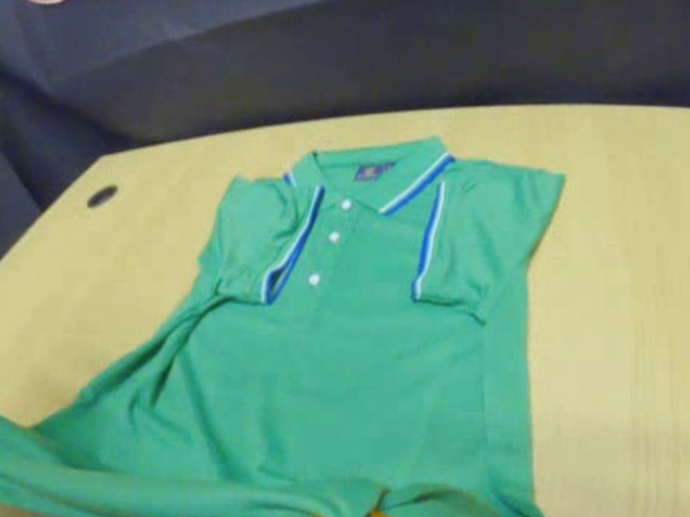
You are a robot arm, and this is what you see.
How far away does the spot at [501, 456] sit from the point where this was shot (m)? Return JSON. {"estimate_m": 0.257}
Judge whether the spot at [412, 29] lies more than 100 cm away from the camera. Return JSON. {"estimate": false}
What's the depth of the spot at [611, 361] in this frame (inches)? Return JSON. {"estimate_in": 11.3}
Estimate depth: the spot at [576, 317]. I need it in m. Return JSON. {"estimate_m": 0.324}
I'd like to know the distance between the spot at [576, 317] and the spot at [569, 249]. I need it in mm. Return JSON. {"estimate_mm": 78}
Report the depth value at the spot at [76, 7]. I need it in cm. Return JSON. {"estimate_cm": 62.9}
